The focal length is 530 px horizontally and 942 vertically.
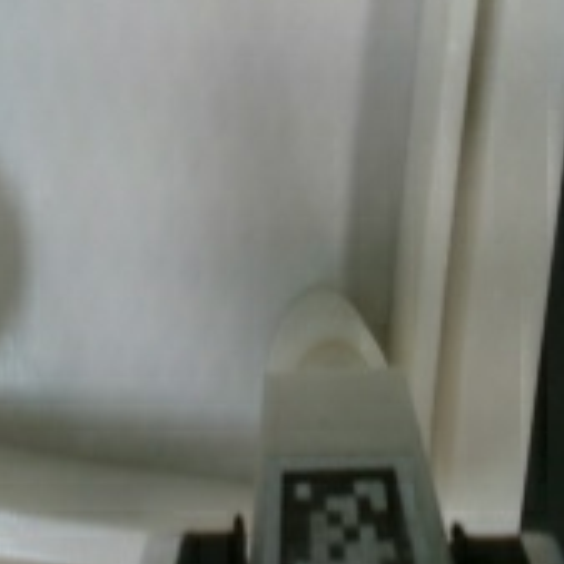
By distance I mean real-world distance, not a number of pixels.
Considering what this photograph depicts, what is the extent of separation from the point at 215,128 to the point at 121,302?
38 millimetres

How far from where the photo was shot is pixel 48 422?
15.1 centimetres

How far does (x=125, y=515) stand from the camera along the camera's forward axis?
13.1cm

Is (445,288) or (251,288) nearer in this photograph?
(445,288)

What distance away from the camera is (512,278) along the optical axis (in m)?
0.134

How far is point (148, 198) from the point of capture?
153mm

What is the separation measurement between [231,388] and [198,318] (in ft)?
0.049

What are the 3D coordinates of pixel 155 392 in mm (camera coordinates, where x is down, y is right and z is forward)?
(18, -36, 153)

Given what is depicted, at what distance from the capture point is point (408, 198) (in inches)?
6.07

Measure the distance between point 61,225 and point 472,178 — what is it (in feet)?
0.365

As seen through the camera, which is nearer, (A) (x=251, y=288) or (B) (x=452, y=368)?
(B) (x=452, y=368)

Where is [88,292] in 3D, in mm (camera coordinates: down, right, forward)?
(2, -54, 152)

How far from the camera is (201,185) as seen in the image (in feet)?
0.504

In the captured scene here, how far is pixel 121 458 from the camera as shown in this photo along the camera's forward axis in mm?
152

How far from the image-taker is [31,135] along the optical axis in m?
0.149

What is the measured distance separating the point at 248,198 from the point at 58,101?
5.4 cm

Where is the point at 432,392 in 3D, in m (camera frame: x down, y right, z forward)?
(0.016, 0.039, 0.135)

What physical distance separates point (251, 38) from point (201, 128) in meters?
0.020

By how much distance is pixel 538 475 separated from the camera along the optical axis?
0.547ft
